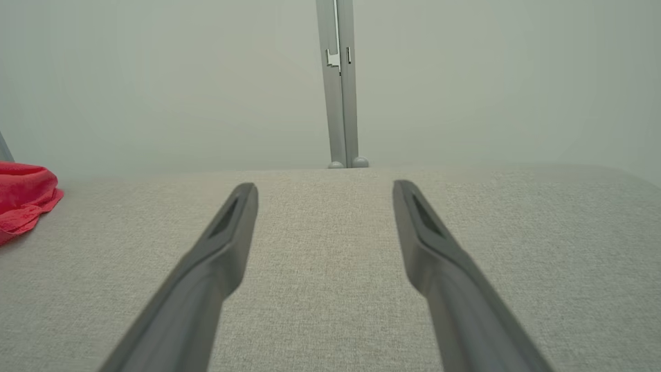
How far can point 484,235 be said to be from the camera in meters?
0.333

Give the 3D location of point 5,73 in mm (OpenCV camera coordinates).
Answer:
(-790, -273, 753)

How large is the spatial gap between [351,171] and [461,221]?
0.175m

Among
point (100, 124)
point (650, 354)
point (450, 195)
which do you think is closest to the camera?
point (650, 354)

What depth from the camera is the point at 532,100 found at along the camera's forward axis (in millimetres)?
701

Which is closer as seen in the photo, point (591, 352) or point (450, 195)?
point (591, 352)

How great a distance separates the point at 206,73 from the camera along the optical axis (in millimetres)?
719

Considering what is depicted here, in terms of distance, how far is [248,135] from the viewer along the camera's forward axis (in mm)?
782

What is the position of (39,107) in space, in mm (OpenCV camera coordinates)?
(-726, -194, 792)

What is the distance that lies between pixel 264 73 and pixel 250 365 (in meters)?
0.606

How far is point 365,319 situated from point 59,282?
11.33 inches

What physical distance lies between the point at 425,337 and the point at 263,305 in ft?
0.400

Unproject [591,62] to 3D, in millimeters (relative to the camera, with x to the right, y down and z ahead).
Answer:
(502, -238, 654)

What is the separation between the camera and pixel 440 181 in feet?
1.432

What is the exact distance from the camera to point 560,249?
12.30 inches

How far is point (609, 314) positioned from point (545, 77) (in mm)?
570

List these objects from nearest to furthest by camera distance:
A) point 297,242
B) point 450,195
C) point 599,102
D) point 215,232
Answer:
1. point 215,232
2. point 297,242
3. point 450,195
4. point 599,102

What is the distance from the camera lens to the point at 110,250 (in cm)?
34.8

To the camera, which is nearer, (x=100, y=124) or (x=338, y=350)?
(x=338, y=350)

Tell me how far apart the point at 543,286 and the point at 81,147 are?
3.272 ft

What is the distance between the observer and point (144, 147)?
818 millimetres

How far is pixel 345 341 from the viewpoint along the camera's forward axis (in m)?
0.245

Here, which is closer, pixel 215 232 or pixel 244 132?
pixel 215 232
